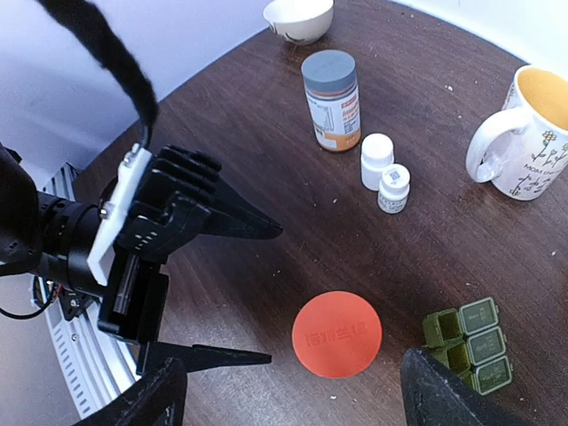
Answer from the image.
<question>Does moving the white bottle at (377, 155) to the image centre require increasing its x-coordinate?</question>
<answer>no</answer>
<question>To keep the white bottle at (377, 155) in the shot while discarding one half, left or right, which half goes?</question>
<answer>left</answer>
